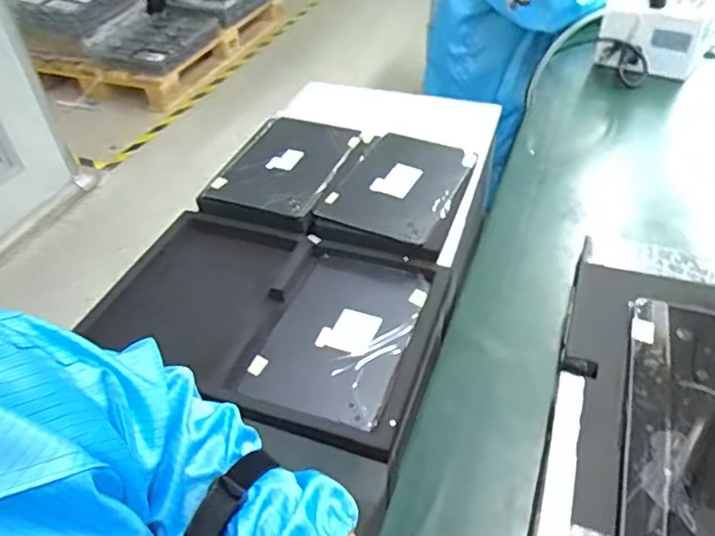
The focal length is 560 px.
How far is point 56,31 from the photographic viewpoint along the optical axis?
6.496 feet

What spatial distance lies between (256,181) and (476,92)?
724mm

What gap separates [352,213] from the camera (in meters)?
0.814

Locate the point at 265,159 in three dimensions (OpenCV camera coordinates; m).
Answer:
(-0.146, -0.173, 0.900)

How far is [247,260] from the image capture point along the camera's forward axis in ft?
2.653

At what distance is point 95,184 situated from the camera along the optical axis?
73.81 inches

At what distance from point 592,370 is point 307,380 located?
0.312 metres

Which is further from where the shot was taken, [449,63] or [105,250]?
[105,250]

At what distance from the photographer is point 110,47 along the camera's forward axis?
7.006 ft

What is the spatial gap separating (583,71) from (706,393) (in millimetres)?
685

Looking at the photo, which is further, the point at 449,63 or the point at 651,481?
the point at 449,63

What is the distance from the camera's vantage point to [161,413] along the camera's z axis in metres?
0.367

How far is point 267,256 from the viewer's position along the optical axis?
0.813 metres

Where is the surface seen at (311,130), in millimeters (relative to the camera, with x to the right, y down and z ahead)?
(-78, -236, 970)

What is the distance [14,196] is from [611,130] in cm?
157.3

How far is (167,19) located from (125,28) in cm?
18.5

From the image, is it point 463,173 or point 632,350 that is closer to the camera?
point 632,350

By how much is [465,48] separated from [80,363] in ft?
3.943

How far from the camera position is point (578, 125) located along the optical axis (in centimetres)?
86.3

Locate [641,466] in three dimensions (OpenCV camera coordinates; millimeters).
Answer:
(213, 149, 423)

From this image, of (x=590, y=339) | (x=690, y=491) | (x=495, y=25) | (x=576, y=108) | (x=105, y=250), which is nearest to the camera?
(x=690, y=491)

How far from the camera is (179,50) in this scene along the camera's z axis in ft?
7.311

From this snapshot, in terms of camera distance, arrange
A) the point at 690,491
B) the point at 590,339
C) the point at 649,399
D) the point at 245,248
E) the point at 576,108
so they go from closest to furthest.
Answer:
1. the point at 690,491
2. the point at 649,399
3. the point at 590,339
4. the point at 245,248
5. the point at 576,108
